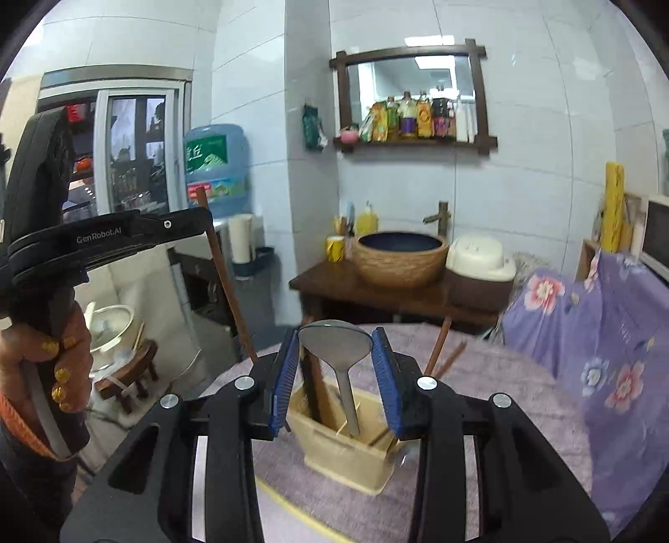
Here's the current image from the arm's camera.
1. Do you think the metal spoon near 338,351 or the beige holder near 346,447 is closer to the camera? Reply in plain English.
Between the metal spoon near 338,351 and the beige holder near 346,447, the one that comes first in depth is the metal spoon.
2. What is the depth separation between the point at 405,462 and the point at 272,286, the farther of the two? Reply in plain English.
The depth gap between the point at 405,462 and the farther point at 272,286 is 34.5 inches.
3. What's the depth of the purple cloth near 480,376 in this frame? Reply in plain English.
The distance between the lens and the purple cloth near 480,376 is 17.9 inches.
4. How far away does the point at 162,325 sit from the point where this was shot? Reply in plain English.
The camera sees the point at 162,325 at a depth of 38.8 inches.
5. Distance from camera to the point at 409,140: does it exceed 20 inches? Return a boolean.
true
6. Which one is closer to the lens, the point at 371,279 or the point at 322,179, in this image? Reply in plain English.
Checking the point at 371,279 against the point at 322,179, the one with less depth is the point at 371,279.
7. In this picture, how far from the camera is the point at 418,202? Reply in plain English.
Relative to the camera, the point at 418,202 sits at a depth of 44.7 inches.
8. In the actual world, the purple cloth near 480,376 is how far from the metal spoon near 338,351? Reply in plain English.
distance from the purple cloth near 480,376 to the metal spoon near 338,351 is roughly 19.3 inches
